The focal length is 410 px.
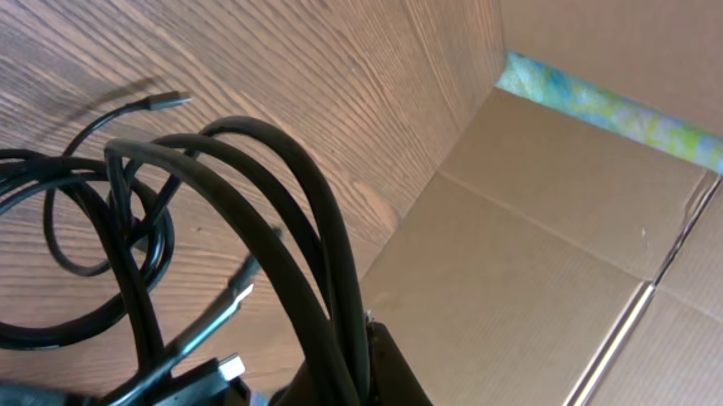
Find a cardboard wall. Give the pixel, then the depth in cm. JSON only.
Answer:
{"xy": [562, 283], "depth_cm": 71.4}

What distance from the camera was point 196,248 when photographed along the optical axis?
0.45 meters

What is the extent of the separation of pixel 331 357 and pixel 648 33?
66.5 centimetres

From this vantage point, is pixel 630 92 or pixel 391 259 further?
pixel 391 259

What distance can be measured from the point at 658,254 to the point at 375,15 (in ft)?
1.96

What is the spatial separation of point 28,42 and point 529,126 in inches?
30.76

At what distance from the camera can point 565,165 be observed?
0.76 m

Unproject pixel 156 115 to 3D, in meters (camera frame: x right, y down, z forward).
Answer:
(-0.167, -0.072, 0.330)

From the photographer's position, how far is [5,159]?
0.869 ft

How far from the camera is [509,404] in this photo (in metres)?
0.70

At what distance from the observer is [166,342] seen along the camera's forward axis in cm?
48.5

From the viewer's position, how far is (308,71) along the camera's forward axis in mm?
431

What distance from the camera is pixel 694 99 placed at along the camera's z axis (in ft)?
1.96

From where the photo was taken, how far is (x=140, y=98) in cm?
31.3

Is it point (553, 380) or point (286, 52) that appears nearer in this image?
point (286, 52)

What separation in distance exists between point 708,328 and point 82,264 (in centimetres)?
83.2

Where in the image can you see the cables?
[298,209]

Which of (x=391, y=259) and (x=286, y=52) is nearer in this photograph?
(x=286, y=52)

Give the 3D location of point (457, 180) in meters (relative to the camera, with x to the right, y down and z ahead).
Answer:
(0.196, -0.047, 0.837)
